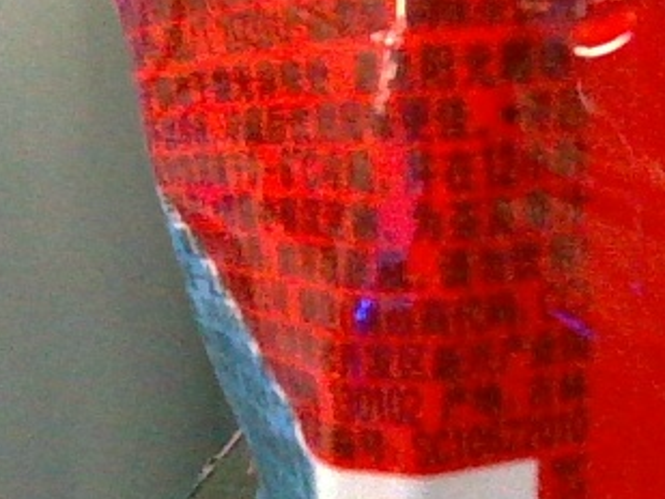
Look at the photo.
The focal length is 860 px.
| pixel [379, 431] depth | 61 millimetres |
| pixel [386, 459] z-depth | 61 millimetres |
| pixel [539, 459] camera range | 60 millimetres |
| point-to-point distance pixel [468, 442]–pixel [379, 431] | 6 millimetres |
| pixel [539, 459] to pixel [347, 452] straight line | 13 millimetres |
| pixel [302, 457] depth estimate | 64 millimetres |
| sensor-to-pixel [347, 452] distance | 61 millimetres |
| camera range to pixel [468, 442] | 60 millimetres |
